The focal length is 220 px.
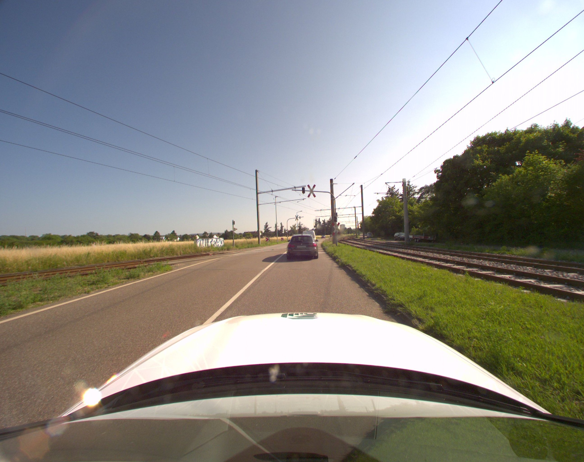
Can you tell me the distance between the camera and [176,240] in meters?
19.5

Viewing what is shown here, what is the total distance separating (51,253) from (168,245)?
22.8ft

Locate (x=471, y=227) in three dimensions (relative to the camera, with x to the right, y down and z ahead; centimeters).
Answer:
(1819, -24, 2267)

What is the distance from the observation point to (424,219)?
100.0ft

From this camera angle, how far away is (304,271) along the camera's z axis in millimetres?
8577

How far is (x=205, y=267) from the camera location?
1018 cm

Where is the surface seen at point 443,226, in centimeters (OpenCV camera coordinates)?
(1795, -40, 2670)

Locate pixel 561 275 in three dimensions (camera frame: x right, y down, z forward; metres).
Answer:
(7.58, 1.28, 6.25)

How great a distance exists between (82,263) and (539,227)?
3109 cm

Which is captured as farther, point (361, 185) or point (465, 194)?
point (361, 185)

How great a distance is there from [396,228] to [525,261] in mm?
44409

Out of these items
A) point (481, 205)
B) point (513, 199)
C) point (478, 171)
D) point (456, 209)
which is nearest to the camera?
point (513, 199)

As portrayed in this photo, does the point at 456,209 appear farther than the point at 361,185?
No

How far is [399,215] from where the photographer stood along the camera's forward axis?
50708mm

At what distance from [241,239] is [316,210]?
91.3 feet

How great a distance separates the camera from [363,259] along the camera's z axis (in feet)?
31.5

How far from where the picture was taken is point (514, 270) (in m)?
6.86

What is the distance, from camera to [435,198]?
2883cm

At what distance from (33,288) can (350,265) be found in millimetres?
9085

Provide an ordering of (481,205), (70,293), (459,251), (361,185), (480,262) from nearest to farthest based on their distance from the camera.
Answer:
(70,293)
(480,262)
(459,251)
(481,205)
(361,185)

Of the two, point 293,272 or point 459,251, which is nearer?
point 293,272

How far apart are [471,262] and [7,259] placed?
20833 millimetres

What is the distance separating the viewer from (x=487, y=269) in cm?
782
